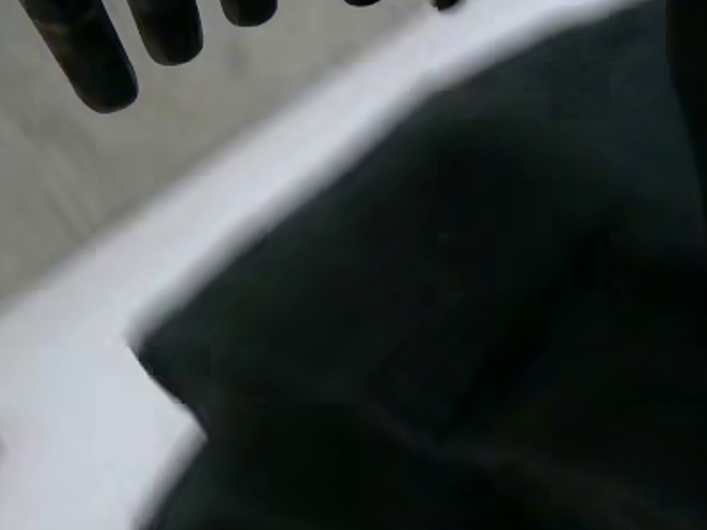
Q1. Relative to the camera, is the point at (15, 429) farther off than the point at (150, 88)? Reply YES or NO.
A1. NO.

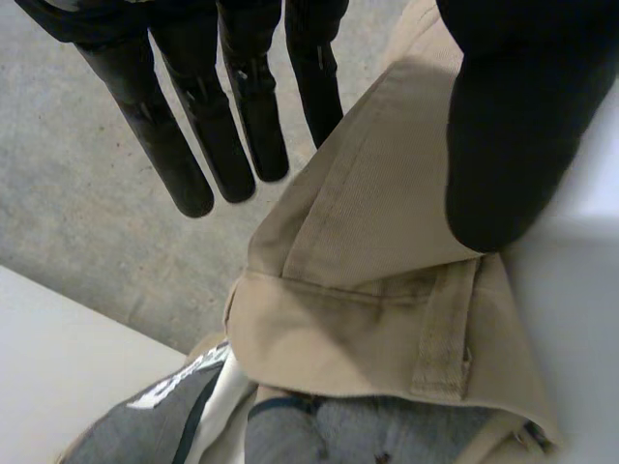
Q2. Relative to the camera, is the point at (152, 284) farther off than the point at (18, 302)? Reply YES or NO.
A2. YES.

